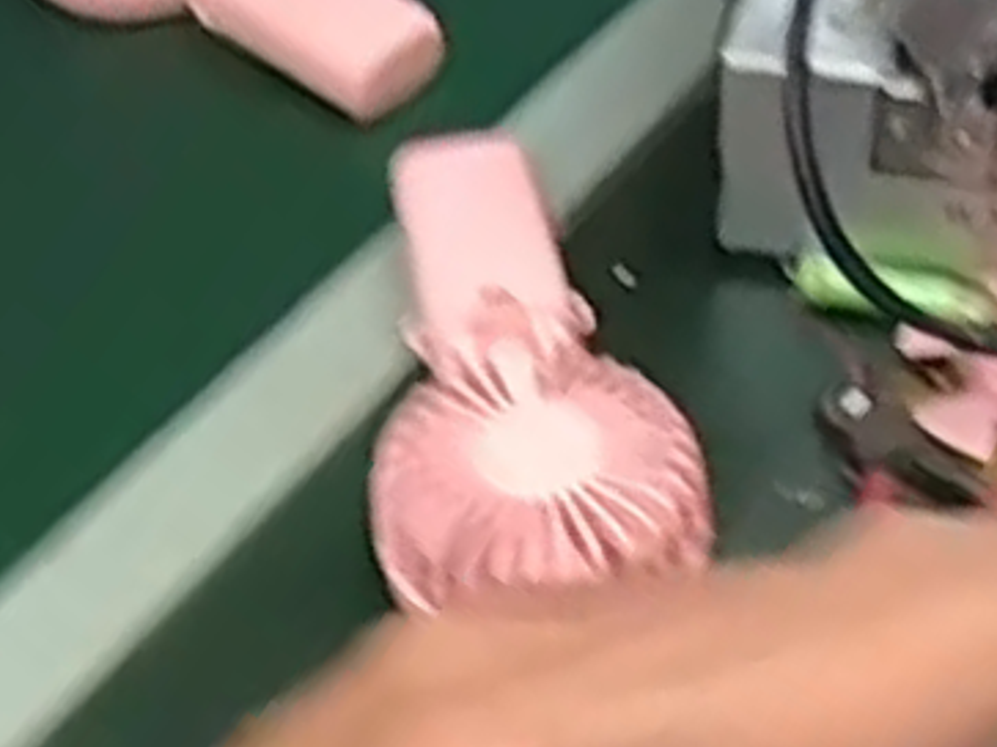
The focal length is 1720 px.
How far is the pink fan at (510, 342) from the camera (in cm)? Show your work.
Edges: (494, 132), (494, 589)
True size ~ 13.2 cm
Size in pixels = 589 - 132 = 457 px
Distance from the camera = focal length * true size / size in pixels = 1720 * 13.2 / 457 = 49.7 cm
